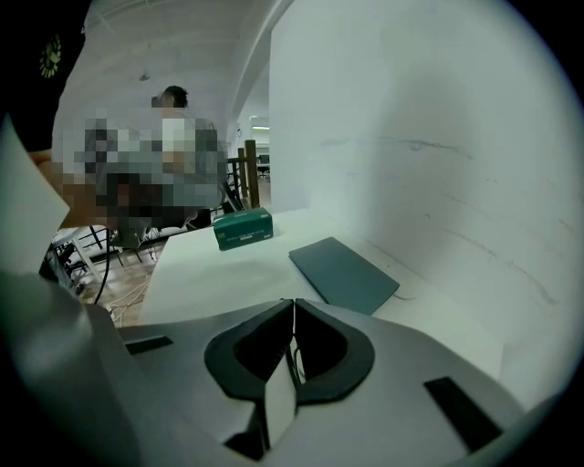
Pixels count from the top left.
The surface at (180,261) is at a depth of 30.7 cm.
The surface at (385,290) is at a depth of 22.8 cm.
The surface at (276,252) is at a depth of 35.9 cm.
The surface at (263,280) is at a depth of 27.6 cm.
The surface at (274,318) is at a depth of 8.1 cm.
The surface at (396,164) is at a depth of 26.3 cm.
